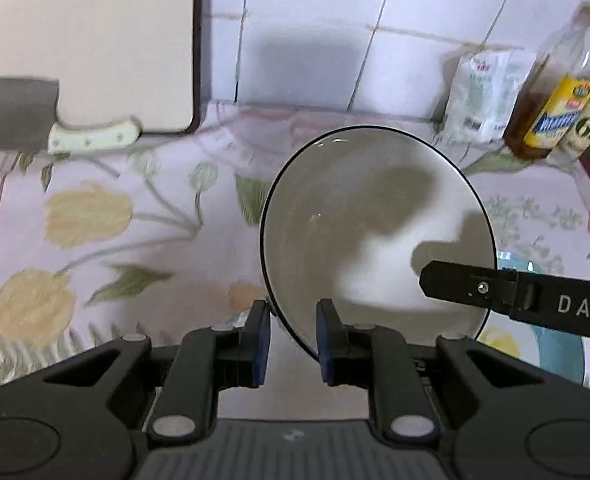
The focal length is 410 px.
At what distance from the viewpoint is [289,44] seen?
1.416ft

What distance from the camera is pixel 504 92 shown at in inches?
18.31

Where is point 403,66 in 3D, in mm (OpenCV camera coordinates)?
(138, -217, 468)

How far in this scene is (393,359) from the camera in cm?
8.7

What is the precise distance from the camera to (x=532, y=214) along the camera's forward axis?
486 mm

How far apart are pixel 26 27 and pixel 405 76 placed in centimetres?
45.6

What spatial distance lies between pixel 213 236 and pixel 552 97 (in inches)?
18.62

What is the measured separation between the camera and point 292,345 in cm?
35.2

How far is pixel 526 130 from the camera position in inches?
20.07

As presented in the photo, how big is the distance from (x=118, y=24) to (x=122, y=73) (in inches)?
2.26

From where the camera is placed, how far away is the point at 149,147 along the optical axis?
1.415 ft

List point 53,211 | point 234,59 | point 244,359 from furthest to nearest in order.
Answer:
point 234,59, point 53,211, point 244,359

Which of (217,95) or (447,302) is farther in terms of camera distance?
(217,95)

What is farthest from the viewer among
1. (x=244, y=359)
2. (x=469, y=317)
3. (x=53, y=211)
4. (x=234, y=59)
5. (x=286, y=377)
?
(x=234, y=59)

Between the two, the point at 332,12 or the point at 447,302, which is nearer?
the point at 447,302

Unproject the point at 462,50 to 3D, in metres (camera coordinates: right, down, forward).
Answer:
(0.216, -0.238, 0.448)

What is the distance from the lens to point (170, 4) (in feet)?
1.076

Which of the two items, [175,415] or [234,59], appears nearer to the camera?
[175,415]

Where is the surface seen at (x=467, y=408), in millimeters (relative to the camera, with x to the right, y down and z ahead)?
(34, 34, 71)

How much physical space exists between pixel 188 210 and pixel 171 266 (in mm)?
65

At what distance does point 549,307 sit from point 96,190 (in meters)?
0.415

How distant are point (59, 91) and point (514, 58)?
1.834 ft

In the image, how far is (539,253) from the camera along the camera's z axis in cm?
45.3
